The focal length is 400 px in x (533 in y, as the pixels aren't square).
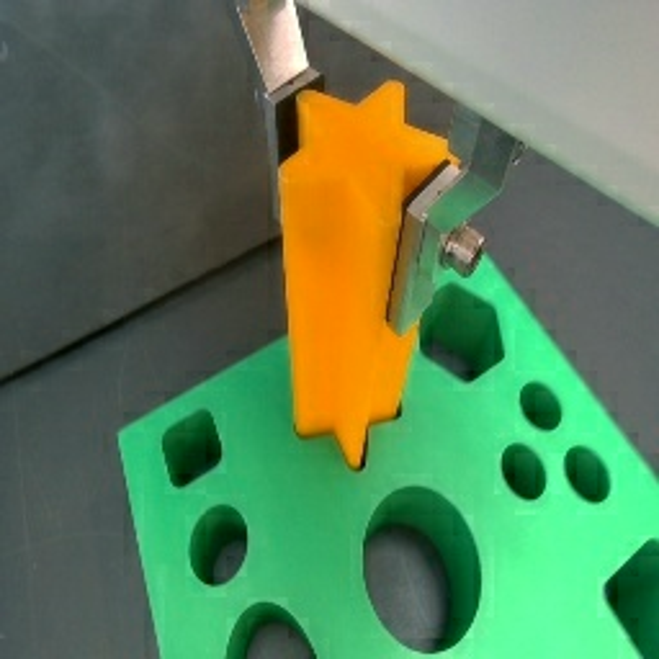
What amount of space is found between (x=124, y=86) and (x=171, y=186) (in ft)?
0.185

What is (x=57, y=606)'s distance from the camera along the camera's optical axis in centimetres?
21.5

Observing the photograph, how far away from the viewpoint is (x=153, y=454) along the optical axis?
0.199 m

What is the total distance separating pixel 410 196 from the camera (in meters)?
0.113

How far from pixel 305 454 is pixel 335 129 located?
0.377ft

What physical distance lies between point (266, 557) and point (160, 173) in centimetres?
21.5

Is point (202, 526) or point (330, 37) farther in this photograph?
point (330, 37)

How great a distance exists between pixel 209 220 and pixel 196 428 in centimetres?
13.7

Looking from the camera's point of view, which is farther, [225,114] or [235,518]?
[225,114]

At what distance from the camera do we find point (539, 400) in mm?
217

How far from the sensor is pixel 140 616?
21.3 centimetres

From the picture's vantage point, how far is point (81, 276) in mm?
278

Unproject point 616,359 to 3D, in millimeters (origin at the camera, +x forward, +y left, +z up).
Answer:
(285, -211, -14)

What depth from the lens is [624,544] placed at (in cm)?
18.1

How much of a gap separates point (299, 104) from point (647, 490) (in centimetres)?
20.7

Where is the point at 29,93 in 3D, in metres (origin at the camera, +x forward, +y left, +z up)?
(0.254, 0.186, 0.114)

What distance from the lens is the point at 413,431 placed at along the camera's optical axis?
0.195 m

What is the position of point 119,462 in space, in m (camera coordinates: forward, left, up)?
(0.250, 0.126, -0.061)

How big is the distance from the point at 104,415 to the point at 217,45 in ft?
0.691

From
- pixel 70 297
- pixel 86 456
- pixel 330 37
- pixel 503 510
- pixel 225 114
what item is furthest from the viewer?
pixel 330 37

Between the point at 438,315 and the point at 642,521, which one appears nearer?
the point at 642,521

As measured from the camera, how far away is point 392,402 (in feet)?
0.612

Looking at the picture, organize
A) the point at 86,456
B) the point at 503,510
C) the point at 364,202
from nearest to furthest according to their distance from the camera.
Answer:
the point at 364,202 → the point at 503,510 → the point at 86,456
